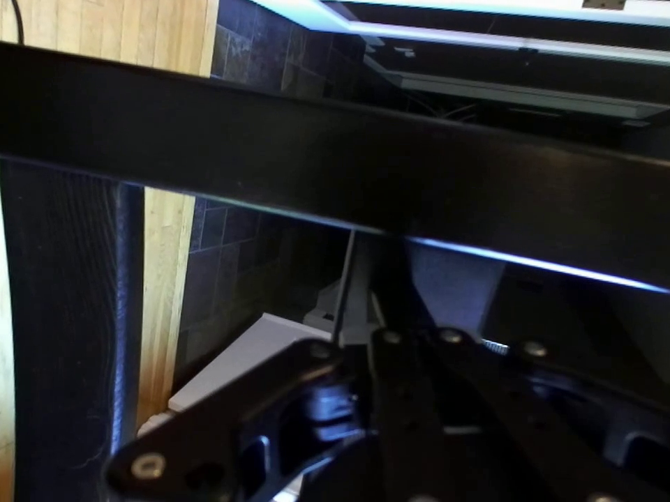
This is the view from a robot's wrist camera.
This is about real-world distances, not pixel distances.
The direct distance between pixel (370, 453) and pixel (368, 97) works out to 390.8 centimeters.
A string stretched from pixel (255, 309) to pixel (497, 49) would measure 156.3 centimeters.
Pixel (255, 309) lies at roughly 249.8 centimeters from the camera.
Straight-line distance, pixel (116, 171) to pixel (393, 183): 8.0 centimeters.
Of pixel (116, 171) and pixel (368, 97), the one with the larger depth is pixel (368, 97).
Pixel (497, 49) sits 210.2 centimeters from the camera.
